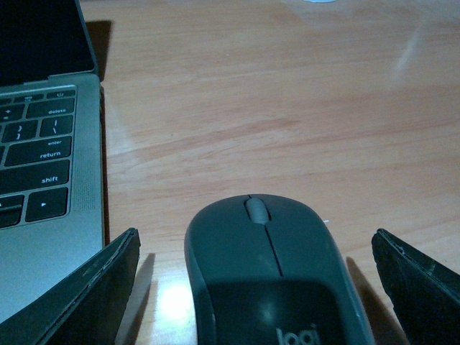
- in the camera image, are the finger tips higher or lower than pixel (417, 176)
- Lower.
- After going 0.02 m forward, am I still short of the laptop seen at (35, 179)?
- Yes.
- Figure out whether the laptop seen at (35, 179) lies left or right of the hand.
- Left.
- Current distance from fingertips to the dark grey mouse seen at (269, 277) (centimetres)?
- 1.6 cm.
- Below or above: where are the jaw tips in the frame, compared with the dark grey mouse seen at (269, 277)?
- Above.
